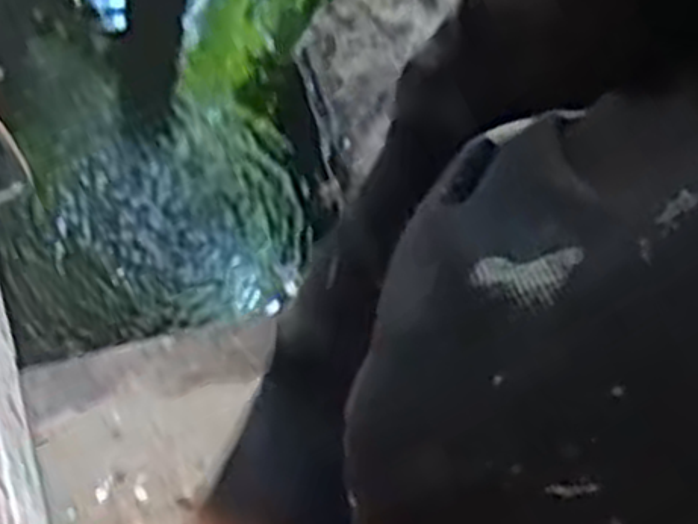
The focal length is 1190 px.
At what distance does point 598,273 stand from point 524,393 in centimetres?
2.4

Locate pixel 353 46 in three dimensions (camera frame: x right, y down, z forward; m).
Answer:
(0.003, -0.239, 1.358)

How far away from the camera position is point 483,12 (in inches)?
15.76

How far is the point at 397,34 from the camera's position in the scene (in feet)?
4.511

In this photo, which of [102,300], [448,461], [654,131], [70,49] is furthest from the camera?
[70,49]

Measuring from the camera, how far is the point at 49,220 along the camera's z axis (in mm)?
1304

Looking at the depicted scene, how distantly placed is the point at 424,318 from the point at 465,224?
21mm

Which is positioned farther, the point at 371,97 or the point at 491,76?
the point at 371,97

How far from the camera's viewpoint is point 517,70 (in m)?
0.376

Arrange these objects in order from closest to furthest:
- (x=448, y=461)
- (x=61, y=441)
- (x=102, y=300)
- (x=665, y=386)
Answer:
(x=665, y=386) → (x=448, y=461) → (x=61, y=441) → (x=102, y=300)

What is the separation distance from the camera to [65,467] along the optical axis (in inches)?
40.75

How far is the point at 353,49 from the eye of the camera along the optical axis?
1356mm

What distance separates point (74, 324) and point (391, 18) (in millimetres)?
494

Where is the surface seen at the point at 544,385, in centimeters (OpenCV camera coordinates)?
(3.3, 2.1, 20.7)

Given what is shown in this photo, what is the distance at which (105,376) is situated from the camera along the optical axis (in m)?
1.080

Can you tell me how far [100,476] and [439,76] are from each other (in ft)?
2.361

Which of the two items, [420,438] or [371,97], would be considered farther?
[371,97]

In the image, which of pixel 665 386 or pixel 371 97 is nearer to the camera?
pixel 665 386

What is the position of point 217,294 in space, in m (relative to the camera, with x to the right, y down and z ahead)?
(-0.143, 0.035, 1.285)

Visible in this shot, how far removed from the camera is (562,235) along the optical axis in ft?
0.735

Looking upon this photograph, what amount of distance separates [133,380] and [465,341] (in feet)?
2.926

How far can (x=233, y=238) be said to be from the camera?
131.2 cm

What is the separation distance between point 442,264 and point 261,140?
1.127 meters
